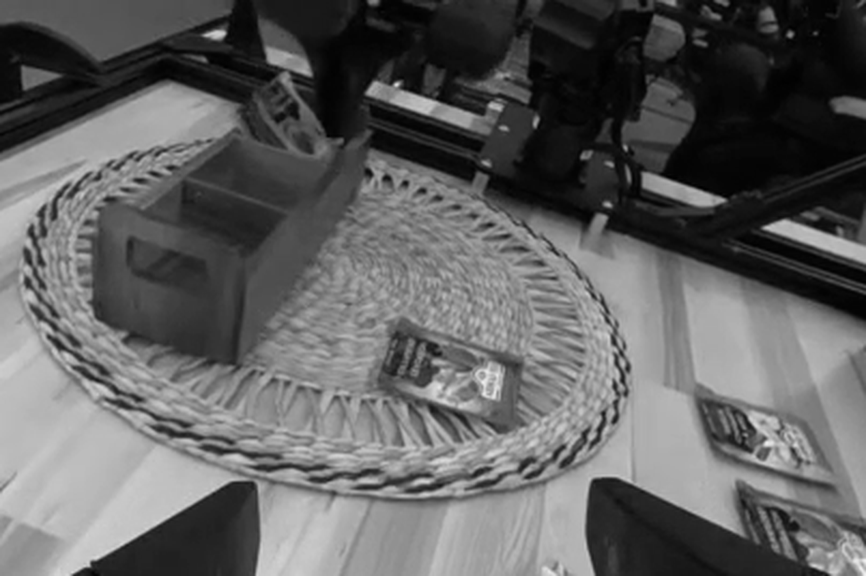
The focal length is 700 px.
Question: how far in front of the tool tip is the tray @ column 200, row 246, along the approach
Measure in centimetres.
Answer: 22.2 cm

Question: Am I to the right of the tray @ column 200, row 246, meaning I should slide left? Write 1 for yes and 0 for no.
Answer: 1

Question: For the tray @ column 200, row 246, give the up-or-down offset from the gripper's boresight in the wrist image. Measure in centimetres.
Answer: 1.0 cm up

